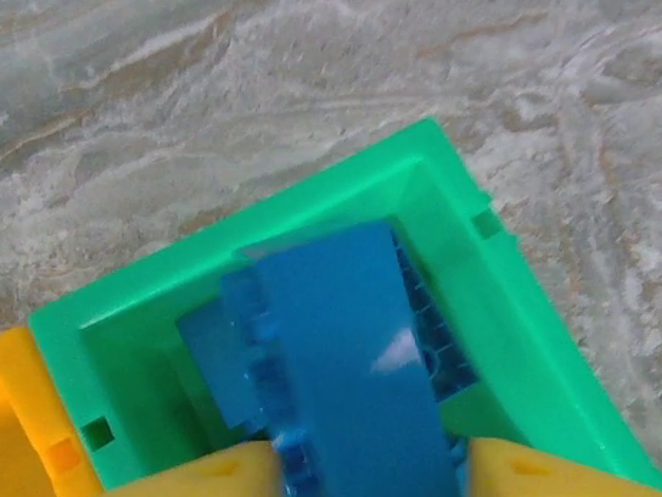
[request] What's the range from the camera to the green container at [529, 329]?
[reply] 14.7 cm.
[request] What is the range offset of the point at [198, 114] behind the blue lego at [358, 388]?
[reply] The point at [198, 114] is 15.6 cm farther back.
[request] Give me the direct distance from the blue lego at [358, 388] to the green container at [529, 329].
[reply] Estimated: 7.9 cm.
